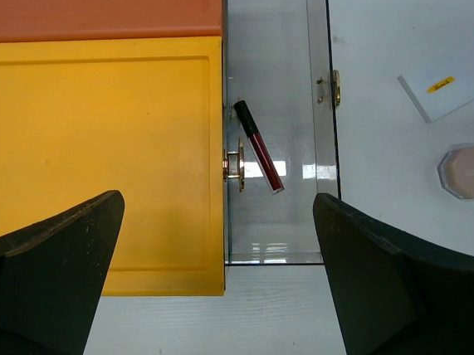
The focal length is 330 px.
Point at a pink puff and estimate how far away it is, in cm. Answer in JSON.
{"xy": [468, 172], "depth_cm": 39.1}
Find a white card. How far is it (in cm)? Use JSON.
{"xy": [437, 88], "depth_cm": 42.7}
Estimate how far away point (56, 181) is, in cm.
20.5
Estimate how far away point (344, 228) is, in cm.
11.2
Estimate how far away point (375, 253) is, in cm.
8.8
